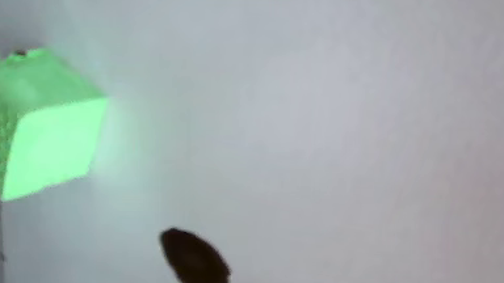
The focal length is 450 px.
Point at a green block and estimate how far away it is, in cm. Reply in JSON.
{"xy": [26, 118], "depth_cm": 11.4}
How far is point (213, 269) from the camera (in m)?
0.122
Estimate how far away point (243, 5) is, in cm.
10.2
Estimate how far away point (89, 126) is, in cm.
13.2
